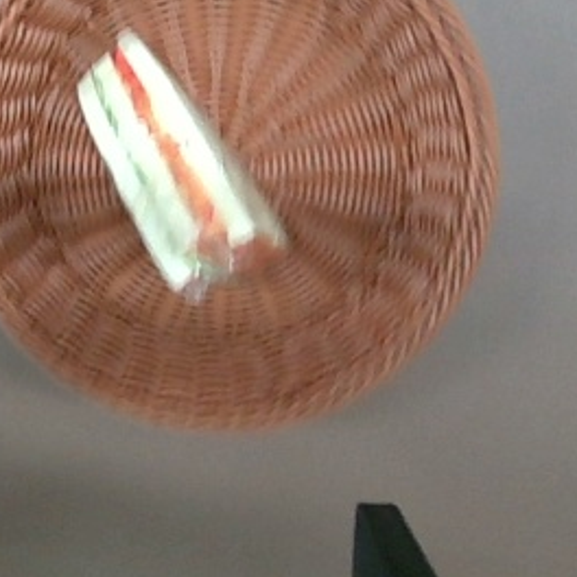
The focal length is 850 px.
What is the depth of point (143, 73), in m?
0.44
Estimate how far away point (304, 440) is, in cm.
54.2
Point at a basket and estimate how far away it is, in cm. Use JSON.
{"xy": [344, 342], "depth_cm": 48.8}
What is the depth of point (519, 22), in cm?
47.2
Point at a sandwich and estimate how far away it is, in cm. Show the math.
Location: (180, 169)
Edge pixels: (118, 196), (214, 131)
Apparent span = √((214 - 118)² + (196 - 131)²) = 116 px
Actual span ≈ 5.6 cm
Distance = focal length × actual span / apparent span = 850 × 5.6 / 116 = 41.0 cm
